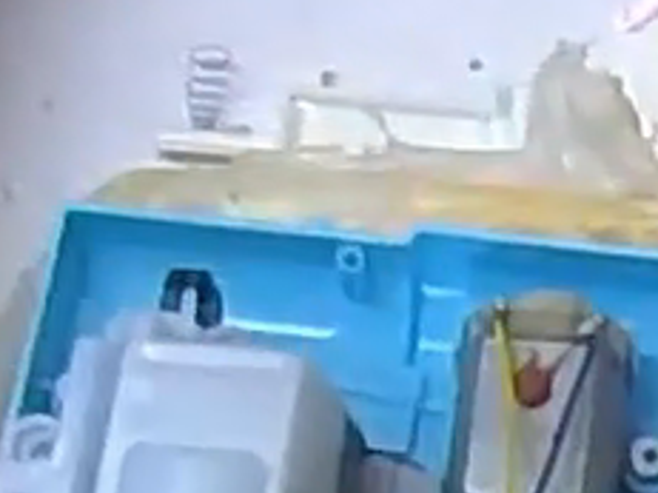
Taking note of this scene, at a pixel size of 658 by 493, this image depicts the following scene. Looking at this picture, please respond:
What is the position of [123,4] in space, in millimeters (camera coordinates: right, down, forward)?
(-32, -38, 299)

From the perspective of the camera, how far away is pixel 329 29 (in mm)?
292

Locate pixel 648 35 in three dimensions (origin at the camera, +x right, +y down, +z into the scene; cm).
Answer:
(4.9, -3.2, 28.4)

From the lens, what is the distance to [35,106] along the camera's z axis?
0.956 ft

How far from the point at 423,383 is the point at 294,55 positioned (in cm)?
7.5

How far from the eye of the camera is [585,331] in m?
0.216

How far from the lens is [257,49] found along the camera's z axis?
29.2 cm

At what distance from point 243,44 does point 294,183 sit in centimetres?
5.4

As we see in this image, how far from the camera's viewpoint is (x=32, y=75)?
293 millimetres

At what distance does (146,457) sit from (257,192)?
62 millimetres

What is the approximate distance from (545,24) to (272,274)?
8.0 cm

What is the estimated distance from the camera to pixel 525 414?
213 millimetres

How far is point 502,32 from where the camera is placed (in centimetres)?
28.9

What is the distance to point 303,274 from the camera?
0.760ft

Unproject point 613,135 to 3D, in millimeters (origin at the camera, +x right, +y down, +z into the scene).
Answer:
(37, -14, 242)

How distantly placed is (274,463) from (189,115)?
0.351 feet

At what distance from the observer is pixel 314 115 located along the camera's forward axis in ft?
0.919

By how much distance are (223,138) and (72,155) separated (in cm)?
2.3
